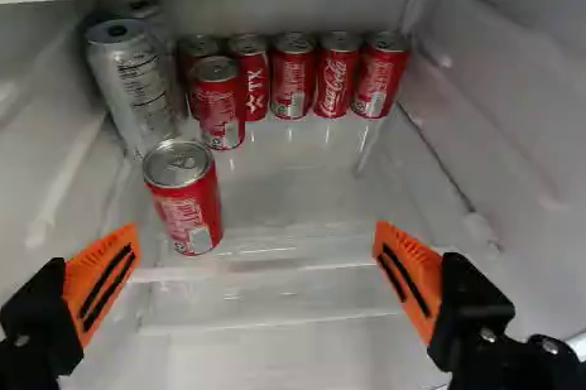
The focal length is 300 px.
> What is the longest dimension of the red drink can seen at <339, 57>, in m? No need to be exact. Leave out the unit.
0.11
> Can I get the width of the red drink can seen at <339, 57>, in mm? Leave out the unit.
45
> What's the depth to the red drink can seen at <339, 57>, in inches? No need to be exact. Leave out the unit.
14
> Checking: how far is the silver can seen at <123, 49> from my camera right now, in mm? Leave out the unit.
260
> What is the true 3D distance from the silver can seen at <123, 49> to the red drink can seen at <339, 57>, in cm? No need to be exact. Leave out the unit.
24
